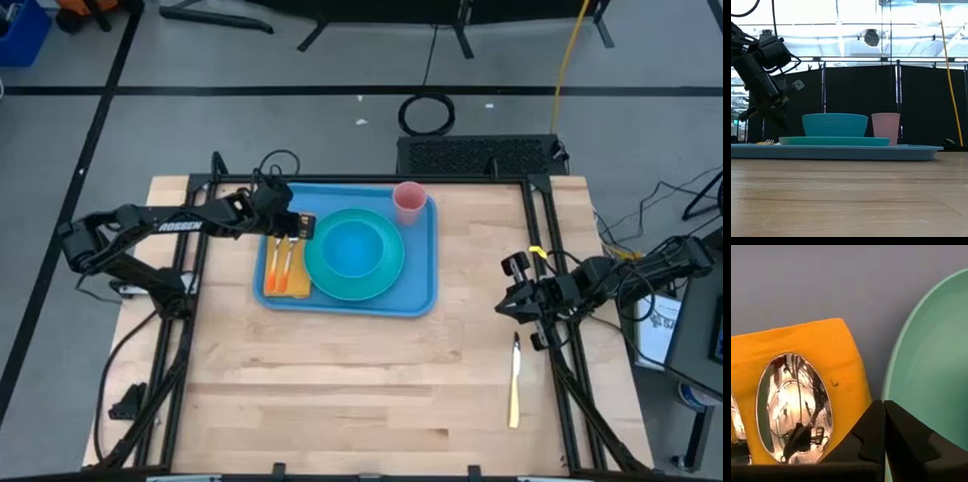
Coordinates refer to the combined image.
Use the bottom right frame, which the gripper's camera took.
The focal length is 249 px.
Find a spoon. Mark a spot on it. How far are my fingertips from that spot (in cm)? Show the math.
Where the fingertips would meet: pixel (880, 409), depth ≈ 11.0 cm
Spoon: pixel (792, 405), depth ≈ 13.2 cm
Ahead = object depth - fingertip depth = 13.2 - 11.0 = 2.2 cm
Right of the fingertips ≈ -4.5 cm
Down from the fingertips ≈ 0.2 cm
Straight-line distance = sqrt(ahead^2 + right^2 + down^2) = sqrt(2.2^2 + (-4.5)^2 + 0.2^2) = 5.0 cm
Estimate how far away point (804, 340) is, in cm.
14.4
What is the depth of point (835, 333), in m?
0.153
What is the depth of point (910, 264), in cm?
20.9
